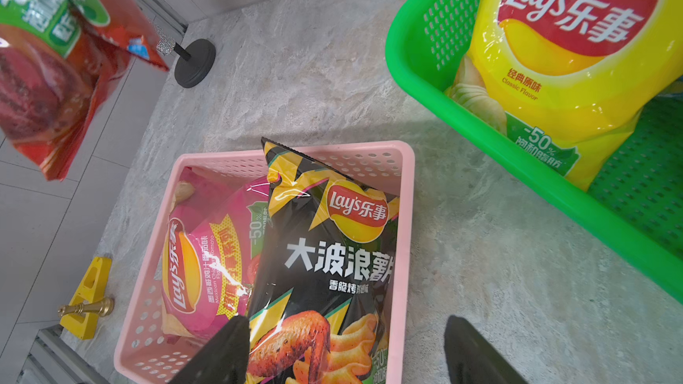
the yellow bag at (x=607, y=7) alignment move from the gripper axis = Right by 14.5 cm, then up by 10.1 cm
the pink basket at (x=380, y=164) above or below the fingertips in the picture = Above
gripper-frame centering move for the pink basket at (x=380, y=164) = Right by 3.2 cm, then down by 2.7 cm
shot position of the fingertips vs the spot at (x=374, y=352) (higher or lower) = Higher
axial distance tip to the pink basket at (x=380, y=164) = 19.3 cm
